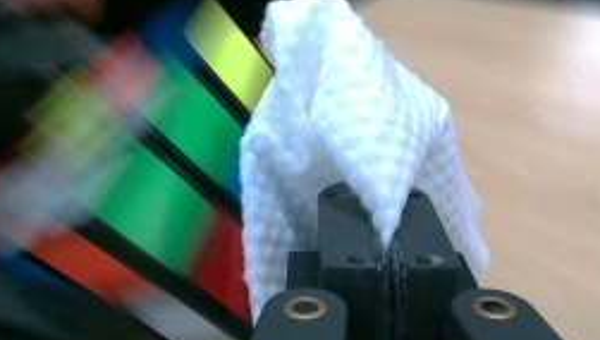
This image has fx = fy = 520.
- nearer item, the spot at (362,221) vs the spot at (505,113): the spot at (362,221)
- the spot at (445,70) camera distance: 17 in
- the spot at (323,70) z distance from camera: 4 in
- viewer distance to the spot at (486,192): 12 in
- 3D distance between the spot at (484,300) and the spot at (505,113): 13 in
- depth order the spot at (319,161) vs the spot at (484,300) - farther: the spot at (319,161)
